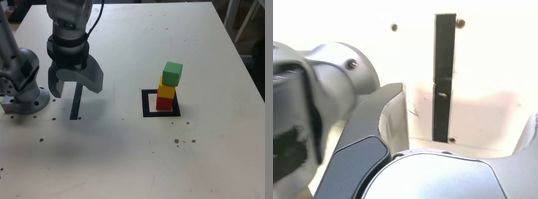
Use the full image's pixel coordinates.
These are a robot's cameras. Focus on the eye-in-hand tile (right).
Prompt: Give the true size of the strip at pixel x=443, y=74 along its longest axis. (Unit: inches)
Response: around 5.9 in

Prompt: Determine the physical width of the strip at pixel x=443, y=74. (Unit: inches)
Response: around 0.8 in

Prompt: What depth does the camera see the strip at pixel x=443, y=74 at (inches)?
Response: around 6.8 in

